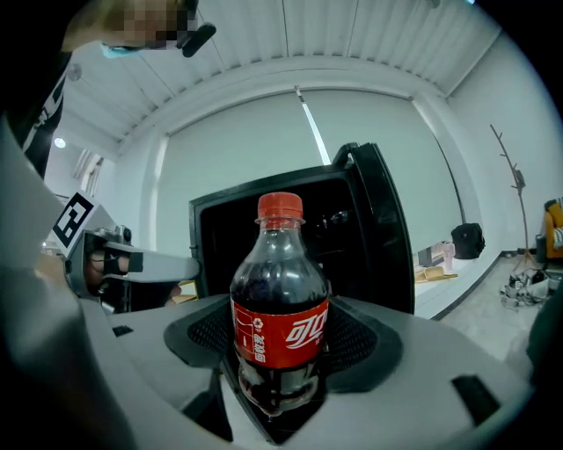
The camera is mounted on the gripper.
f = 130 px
i need the depth for point (x=394, y=220)
(in centimetres) Return JSON.
Answer:
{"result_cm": 16.3}
What is the distance between the camera and point (x=296, y=122) in centimetres? Return JSON.
Answer:
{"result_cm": 107.9}
Report the depth value at point (x=293, y=129). (in centimetres) Return JSON.
Answer:
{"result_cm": 107.3}
Where along the depth axis is point (x=258, y=173), counting from the camera in centimetres? Return JSON.
Answer:
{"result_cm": 105.1}
Depth-wise, point (x=312, y=163) or point (x=188, y=135): which comes first? Return JSON.
Answer:
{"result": "point (x=312, y=163)"}
Give the depth of point (x=219, y=137) relative to the camera. (in centimetres) Return JSON.
Answer:
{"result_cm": 114.1}
Length of the straight line joining point (x=394, y=220) and point (x=188, y=135) in centimetres? Return JSON.
Answer:
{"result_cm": 195.3}
Now find how far point (x=312, y=163) is from point (x=219, y=137). (in centimetres) Return JSON.
Answer:
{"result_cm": 98.2}
